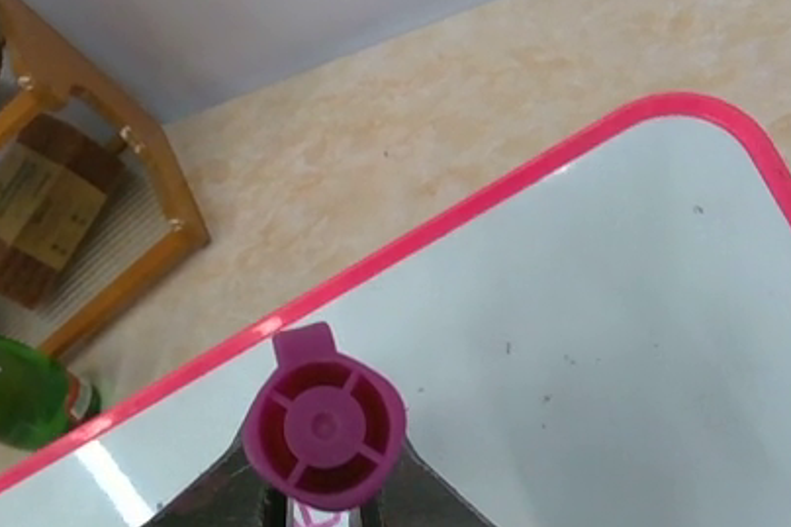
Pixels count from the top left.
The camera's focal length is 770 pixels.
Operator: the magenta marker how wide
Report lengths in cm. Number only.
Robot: 1.7
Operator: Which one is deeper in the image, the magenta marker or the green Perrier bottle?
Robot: green Perrier bottle
